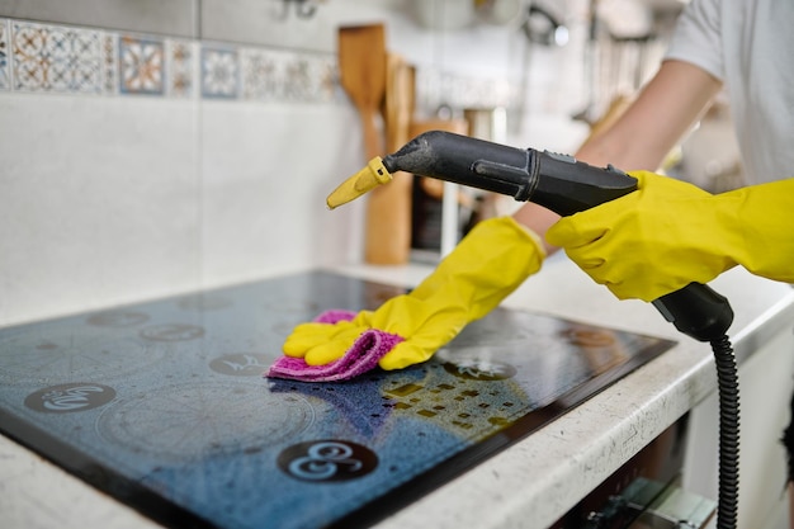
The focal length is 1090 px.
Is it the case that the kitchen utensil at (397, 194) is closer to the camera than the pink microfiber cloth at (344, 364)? no
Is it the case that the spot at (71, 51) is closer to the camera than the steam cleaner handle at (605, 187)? no
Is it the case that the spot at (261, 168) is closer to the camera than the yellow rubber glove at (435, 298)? no
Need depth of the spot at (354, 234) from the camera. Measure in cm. approx. 150.6 centimeters
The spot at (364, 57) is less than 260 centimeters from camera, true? yes
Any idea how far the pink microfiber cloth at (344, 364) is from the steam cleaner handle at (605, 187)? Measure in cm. approx. 27.5 centimeters
